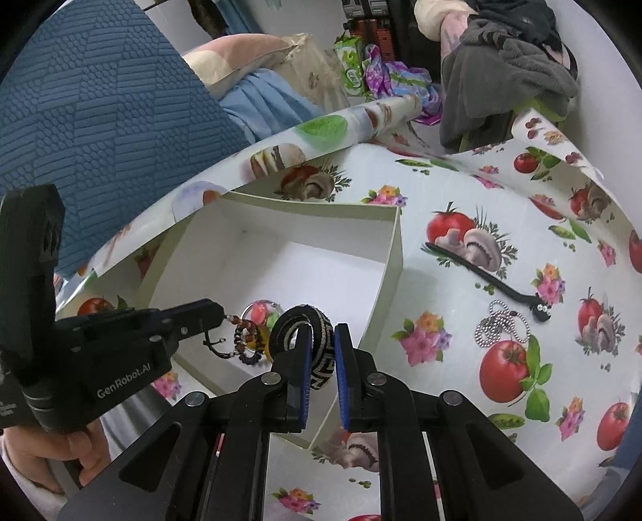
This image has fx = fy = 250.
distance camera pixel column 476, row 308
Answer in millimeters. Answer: Maybe 215 millimeters.
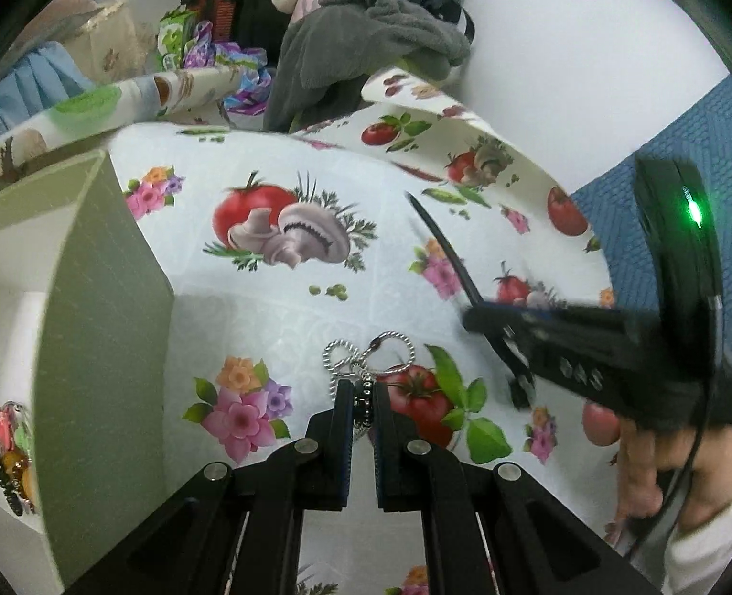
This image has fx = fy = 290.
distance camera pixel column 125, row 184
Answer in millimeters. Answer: Maybe 165 millimeters.
